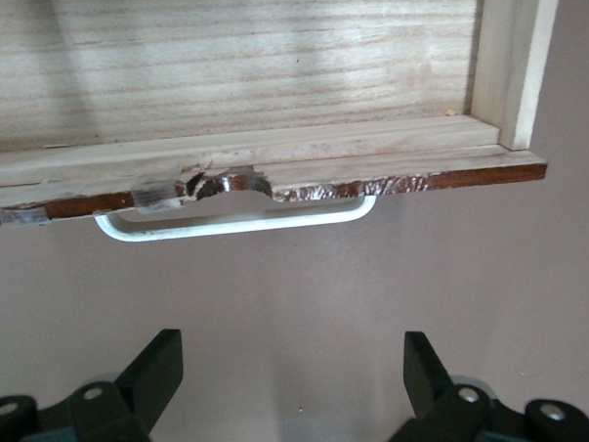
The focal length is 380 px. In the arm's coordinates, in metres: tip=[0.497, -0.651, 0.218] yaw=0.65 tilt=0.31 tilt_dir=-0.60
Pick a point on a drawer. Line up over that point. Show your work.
Drawer: at (157, 92)
Where the gripper would land: (280, 191)
Offset right in the picture ≈ -0.068 m
Offset up in the picture ≈ 0.104 m
Picture right, in the arm's axes = (cos(yaw), sin(yaw)) = (cos(0.65), sin(0.65)) = (0.796, 0.605)
Picture up, in the arm's axes = (-sin(yaw), cos(yaw)) = (-0.605, 0.796)
Move = offset right * picture right + offset up * picture up = -0.068 * (0.796, 0.605) + 0.104 * (-0.605, 0.796) = (-0.117, 0.042) m
Target = tip + move = (0.497, -0.651) + (-0.117, 0.042) = (0.380, -0.609) m
Distance to move = sqrt((-0.117)^2 + 0.042^2) = 0.124 m
Lined up before moving (within 0.02 m)? 0.124 >= 0.02, so no
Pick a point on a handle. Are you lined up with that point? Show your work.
Handle: at (124, 231)
Where the gripper would land: (280, 191)
Offset right in the picture ≈ -0.091 m
Offset up in the picture ≈ 0.030 m, ignoring height (the point only appears below the landing spot because of the viewpoint)
Picture right, in the arm's axes = (cos(yaw), sin(yaw)) = (cos(0.65), sin(0.65)) = (0.796, 0.605)
Picture up, in the arm's axes = (-sin(yaw), cos(yaw)) = (-0.605, 0.796)
Move = offset right * picture right + offset up * picture up = -0.091 * (0.796, 0.605) + 0.030 * (-0.605, 0.796) = (-0.091, -0.031) m
Target = tip + move = (0.497, -0.651) + (-0.091, -0.031) = (0.406, -0.682) m
Distance to move = sqrt((-0.091)^2 + (-0.031)^2) = 0.096 m
Lined up (within 0.02 m)? 0.096 >= 0.02, so no
